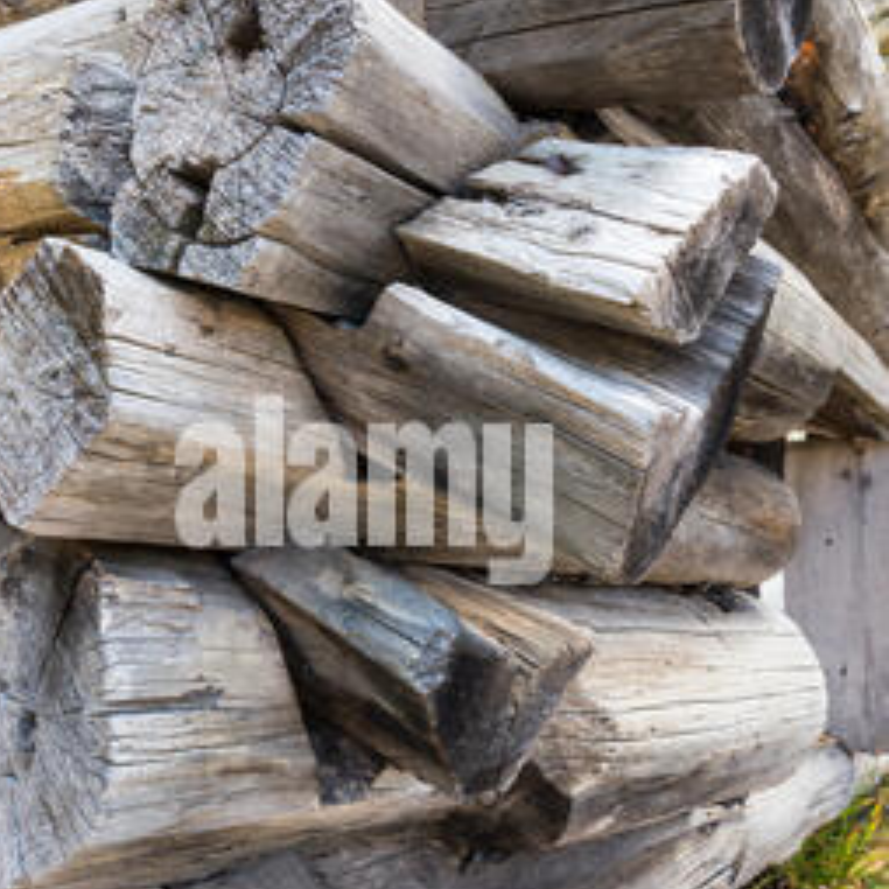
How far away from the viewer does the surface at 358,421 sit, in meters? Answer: 1.043 m
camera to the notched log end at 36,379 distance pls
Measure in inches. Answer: 37.4 in
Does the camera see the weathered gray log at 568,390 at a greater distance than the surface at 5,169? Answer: no
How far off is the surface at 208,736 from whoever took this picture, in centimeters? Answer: 99.2 cm
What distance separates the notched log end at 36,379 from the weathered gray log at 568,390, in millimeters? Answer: 413 mm
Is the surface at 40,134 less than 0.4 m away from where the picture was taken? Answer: no
